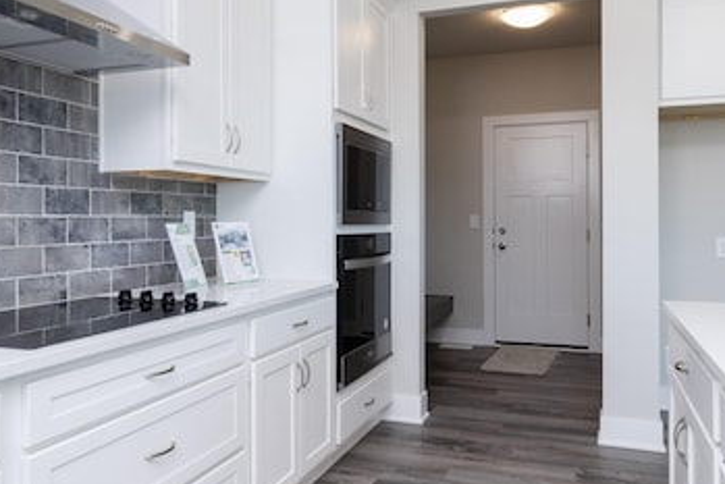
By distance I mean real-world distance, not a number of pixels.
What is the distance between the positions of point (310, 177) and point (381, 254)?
29.1 inches

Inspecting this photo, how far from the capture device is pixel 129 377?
64.1 inches

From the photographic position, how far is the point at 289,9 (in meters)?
2.98

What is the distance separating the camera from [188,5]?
2.31 meters

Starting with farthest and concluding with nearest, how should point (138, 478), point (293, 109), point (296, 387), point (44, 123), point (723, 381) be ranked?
1. point (293, 109)
2. point (296, 387)
3. point (44, 123)
4. point (138, 478)
5. point (723, 381)

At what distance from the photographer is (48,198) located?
213cm

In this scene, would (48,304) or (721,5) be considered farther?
(721,5)

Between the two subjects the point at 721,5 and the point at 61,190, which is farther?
the point at 721,5

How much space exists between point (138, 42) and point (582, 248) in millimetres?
4647

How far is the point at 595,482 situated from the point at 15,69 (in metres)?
2.77

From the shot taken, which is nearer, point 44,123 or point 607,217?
point 44,123

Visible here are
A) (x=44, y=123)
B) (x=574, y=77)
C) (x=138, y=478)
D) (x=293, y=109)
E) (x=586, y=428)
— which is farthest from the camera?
(x=574, y=77)

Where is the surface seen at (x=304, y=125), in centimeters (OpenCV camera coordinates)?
(-27, -53, 296)

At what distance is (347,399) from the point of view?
301 cm

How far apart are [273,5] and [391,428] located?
7.51ft

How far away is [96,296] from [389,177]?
6.01 feet

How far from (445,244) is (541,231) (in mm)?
864

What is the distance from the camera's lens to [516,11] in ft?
13.7

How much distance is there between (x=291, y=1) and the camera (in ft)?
9.78

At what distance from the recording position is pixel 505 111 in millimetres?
5842

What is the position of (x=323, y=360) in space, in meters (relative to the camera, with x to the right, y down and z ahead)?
(-0.17, 0.50, 2.77)

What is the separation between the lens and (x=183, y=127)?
7.59 feet

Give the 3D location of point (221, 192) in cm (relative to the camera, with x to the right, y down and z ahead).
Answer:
(-67, -24, 308)
